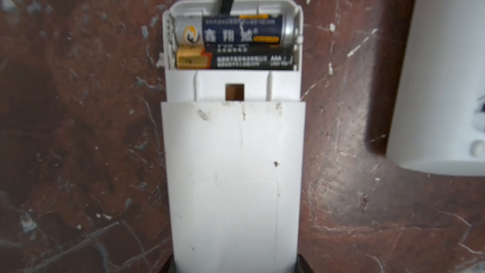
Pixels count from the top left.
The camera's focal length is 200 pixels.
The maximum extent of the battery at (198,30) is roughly 4.2 cm.
